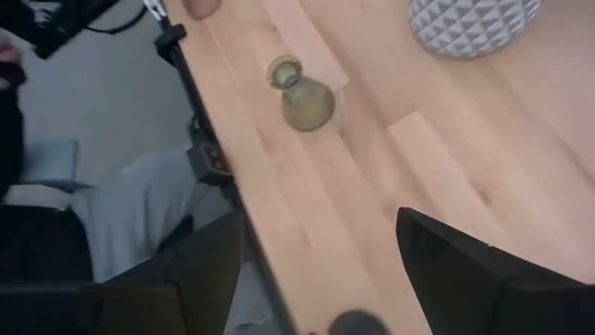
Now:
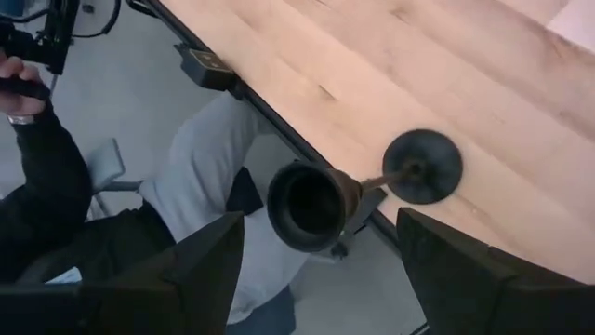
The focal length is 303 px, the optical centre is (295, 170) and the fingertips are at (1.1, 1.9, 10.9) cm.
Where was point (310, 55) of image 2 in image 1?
[304, 200]
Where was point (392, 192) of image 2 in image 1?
out of view
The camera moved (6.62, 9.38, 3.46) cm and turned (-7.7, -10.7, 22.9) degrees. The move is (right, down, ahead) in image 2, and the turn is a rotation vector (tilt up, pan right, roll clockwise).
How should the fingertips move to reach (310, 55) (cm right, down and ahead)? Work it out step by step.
In image 1: (304, 200)
Lens distortion: small
Without the rotation = (304, 200) rotated by (7.7, 10.7, -22.9) degrees = (363, 143)
Disparity in y = 143 - 55 = 88 px
Pixels from centre = 143 - 170 = -27 px
Depth = (focal length * move down - pixels from centre * move ahead) / disparity = (303 * 9.38 - (-27) * 3.46) / 88 = (2842.14 - (-93.42)) / 88 = 2935.56 / 88 = 33.4 cm
Right of the camera = (x - centre x) * depth / focal length = (310 - 295) * 33.4 / 303 = 1.7 cm
Down from the camera = (y - centre y) * depth / focal length = (55 - 170) * 33.4 / 303 = -12.7 cm
Offset = (right, down, depth) - fingertips = (1.7, -12.7, 33.4) - (1.1, 1.9, 10.9) = (0.6, -14.6, 22.5) cm
Would closing now pinch that exact spot? no
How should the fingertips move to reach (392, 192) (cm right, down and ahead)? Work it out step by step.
In image 1: out of view, so can't triangulate
Estimated depth: about 28.9 cm
Right of the camera = (x - centre x) * depth / focal length = (392 - 295) * 28.9 / 303 = 9.3 cm
Down from the camera = (y - centre y) * depth / focal length = (192 - 170) * 28.9 / 303 = 2.1 cm
Offset = (right, down, depth) - fingertips = (9.3, 2.1, 28.9) - (1.1, 1.9, 10.9) = (8.2, 0.2, 18.0) cm
Would closing now pinch that exact spot? no
